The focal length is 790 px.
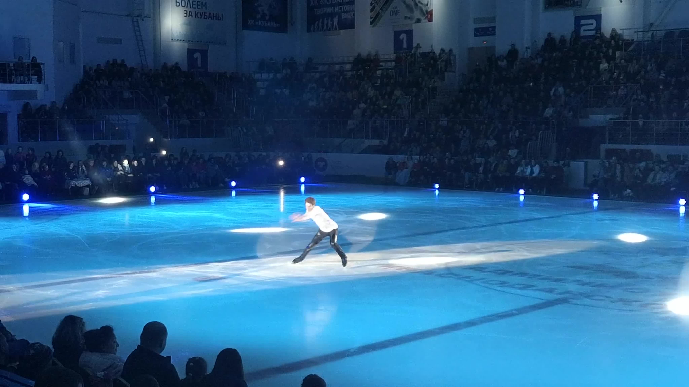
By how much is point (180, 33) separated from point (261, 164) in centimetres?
1179

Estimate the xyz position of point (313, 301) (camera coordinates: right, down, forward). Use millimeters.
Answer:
(-425, 1494, 10820)

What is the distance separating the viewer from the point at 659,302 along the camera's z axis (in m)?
10.7

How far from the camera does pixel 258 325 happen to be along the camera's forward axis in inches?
378

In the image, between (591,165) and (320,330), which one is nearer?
(320,330)

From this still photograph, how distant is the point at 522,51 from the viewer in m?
35.7

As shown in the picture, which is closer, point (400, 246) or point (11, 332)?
point (11, 332)

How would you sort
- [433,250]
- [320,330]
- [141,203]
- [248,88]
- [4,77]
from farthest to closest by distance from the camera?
[248,88], [4,77], [141,203], [433,250], [320,330]

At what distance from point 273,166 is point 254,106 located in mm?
8140

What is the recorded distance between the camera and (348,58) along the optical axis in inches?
1662

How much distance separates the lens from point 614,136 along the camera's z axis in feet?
93.1

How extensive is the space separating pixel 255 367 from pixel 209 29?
35106 millimetres

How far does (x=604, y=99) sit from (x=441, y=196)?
926 centimetres

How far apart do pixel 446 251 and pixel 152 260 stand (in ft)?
17.9

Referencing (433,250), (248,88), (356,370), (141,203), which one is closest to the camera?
(356,370)

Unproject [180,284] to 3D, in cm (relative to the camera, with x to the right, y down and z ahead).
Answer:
(-251, 140, 1202)

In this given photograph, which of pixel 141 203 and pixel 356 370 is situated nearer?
pixel 356 370

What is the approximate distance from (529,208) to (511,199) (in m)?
2.68

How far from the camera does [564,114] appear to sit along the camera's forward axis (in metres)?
30.2

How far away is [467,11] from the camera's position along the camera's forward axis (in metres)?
38.1

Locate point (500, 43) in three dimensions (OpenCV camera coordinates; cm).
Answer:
(723, -697, 3638)

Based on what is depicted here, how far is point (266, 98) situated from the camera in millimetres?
39719

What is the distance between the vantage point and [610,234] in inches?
682
